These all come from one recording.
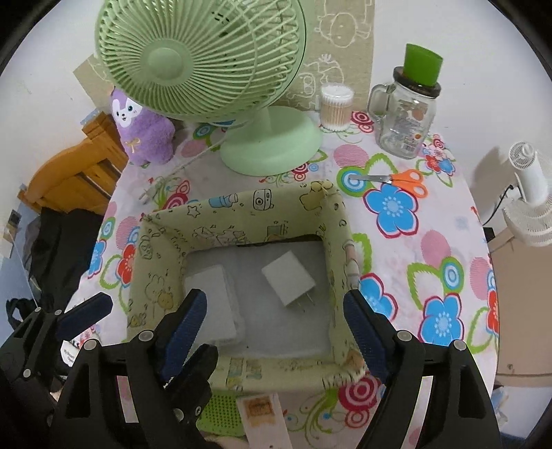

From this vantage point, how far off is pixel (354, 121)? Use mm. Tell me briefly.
Roughly 339mm from the viewpoint.
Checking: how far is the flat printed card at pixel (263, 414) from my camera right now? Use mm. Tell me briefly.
161mm from the camera.
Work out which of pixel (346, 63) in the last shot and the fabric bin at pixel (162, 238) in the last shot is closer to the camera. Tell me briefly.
The closer one is the fabric bin at pixel (162, 238) in the last shot.
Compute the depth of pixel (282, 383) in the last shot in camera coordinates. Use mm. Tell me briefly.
Roughly 115mm.
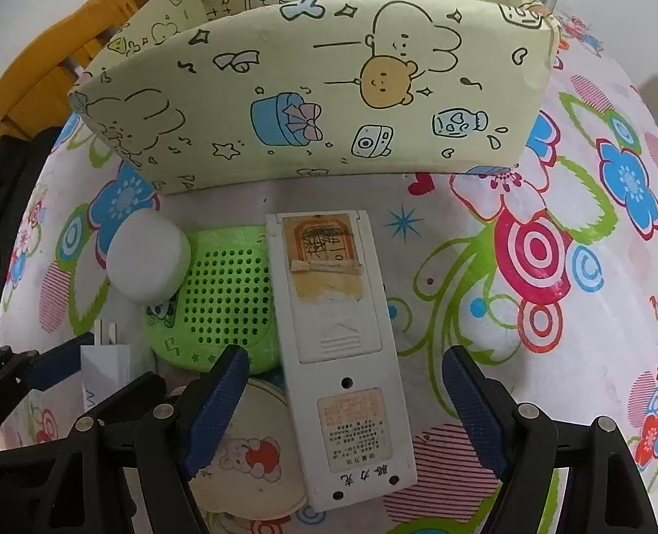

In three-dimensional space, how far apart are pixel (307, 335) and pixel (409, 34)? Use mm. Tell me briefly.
It's about 107mm.
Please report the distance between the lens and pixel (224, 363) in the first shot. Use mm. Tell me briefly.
Close to 161mm.
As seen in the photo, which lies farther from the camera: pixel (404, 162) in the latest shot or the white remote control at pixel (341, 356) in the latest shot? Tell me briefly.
That would be pixel (404, 162) in the latest shot.
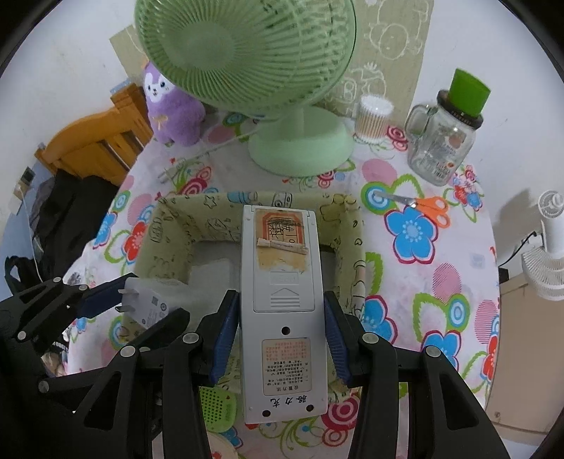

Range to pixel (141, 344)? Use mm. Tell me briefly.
The depth is 85mm.
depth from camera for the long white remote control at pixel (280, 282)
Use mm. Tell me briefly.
It's about 108mm away.
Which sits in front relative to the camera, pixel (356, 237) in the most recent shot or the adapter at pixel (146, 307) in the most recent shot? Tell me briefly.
The adapter at pixel (146, 307) in the most recent shot is closer.
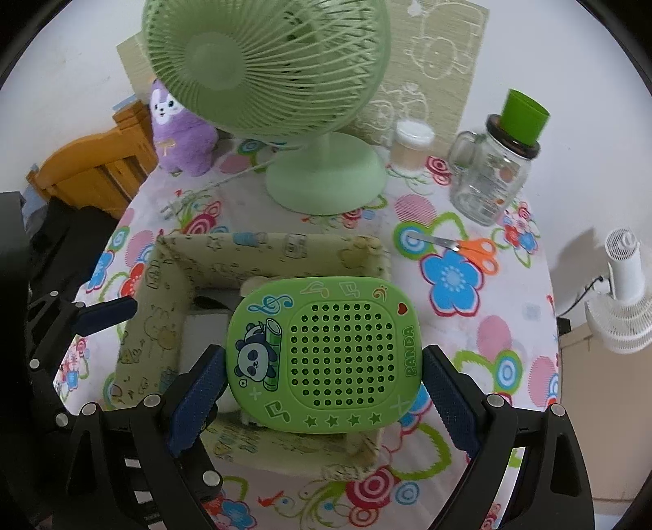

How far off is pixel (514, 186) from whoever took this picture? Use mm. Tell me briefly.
About 217mm from the camera.
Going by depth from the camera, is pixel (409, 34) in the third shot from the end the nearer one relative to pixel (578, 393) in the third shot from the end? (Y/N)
Y
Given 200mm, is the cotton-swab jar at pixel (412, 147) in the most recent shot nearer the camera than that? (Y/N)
N
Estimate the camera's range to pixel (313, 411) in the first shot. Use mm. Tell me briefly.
175mm or so.
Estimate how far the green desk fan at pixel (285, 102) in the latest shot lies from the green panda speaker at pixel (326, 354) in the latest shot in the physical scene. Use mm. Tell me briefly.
Somewhere around 163mm.
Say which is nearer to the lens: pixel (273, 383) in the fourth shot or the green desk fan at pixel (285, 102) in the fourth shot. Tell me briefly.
Pixel (273, 383) in the fourth shot sits closer.
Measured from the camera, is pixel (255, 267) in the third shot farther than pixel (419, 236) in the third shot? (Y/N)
N
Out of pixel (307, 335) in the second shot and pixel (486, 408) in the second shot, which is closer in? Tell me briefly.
Looks like pixel (486, 408) in the second shot.
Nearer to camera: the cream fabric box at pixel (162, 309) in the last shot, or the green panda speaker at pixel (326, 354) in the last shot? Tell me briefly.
Should be the green panda speaker.
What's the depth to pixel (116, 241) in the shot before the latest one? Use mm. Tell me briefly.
Roughly 302mm from the viewpoint.
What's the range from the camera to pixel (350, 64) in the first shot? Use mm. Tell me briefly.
Roughly 266mm.
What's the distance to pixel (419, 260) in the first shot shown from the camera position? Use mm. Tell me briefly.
I'd estimate 223mm.
